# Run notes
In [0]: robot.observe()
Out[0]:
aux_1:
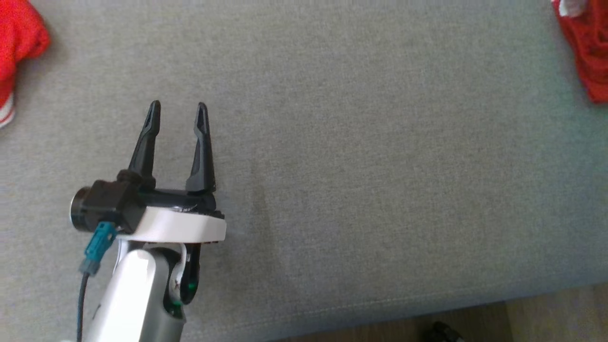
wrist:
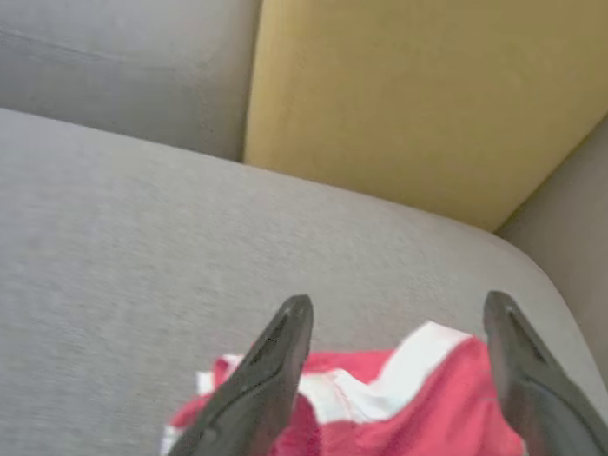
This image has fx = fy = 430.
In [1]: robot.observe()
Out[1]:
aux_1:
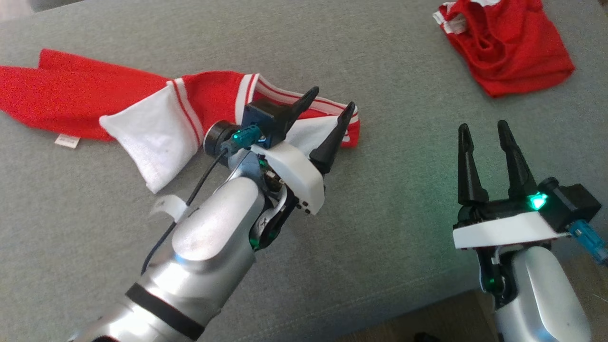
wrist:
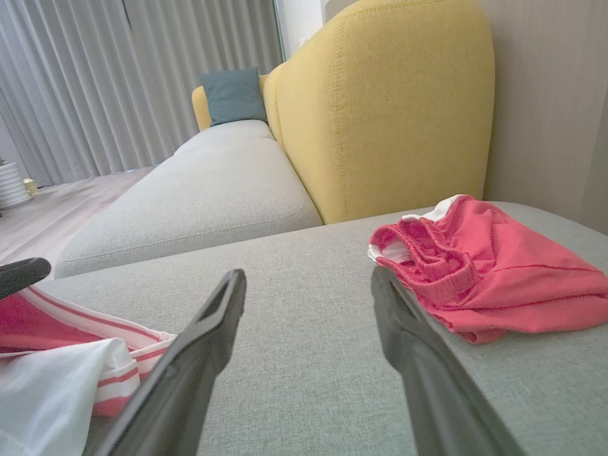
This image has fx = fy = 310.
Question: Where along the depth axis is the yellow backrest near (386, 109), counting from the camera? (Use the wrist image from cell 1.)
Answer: 0.517 meters or so.

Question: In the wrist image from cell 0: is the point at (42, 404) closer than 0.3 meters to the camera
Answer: yes

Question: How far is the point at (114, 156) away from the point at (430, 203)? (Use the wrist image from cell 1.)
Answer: It's about 3.810 meters.

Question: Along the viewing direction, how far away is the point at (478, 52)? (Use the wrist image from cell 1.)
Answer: It's 0.509 meters away.

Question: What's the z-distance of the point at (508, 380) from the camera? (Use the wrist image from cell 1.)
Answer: Close to 0.186 meters.

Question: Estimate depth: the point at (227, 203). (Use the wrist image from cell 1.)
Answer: That's 0.675 meters.

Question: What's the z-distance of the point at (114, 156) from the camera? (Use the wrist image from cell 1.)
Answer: It's 3.503 meters away.

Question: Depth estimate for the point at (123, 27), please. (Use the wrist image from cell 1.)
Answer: Around 3.113 meters.

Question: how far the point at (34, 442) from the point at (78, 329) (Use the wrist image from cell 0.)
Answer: Estimated: 0.048 meters.

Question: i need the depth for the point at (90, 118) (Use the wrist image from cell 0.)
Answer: It's 0.424 meters away.

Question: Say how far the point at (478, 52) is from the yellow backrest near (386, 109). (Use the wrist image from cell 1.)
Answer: They're about 0.170 meters apart.

